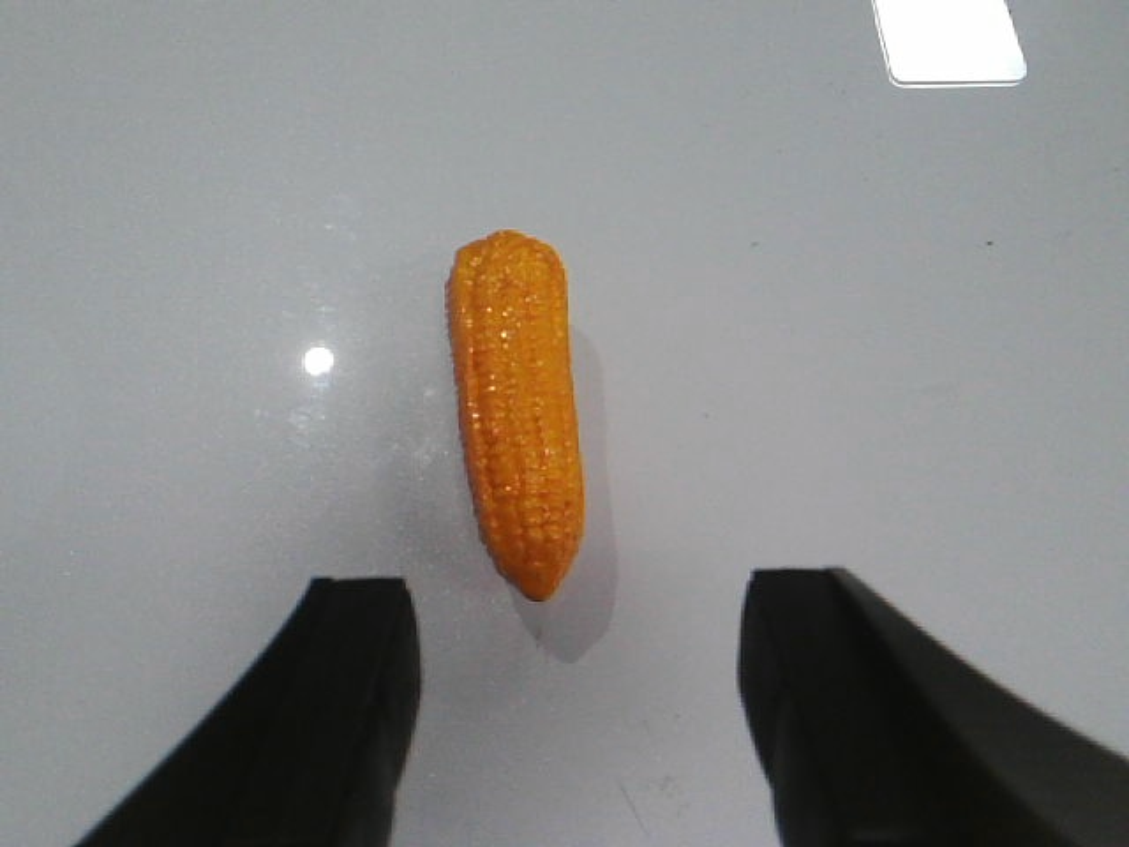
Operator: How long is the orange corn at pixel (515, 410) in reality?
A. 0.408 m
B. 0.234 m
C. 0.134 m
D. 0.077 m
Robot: C
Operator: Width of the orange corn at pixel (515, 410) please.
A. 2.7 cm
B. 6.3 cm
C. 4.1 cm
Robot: C
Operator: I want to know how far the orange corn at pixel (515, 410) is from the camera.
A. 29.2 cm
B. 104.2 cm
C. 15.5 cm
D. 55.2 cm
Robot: A
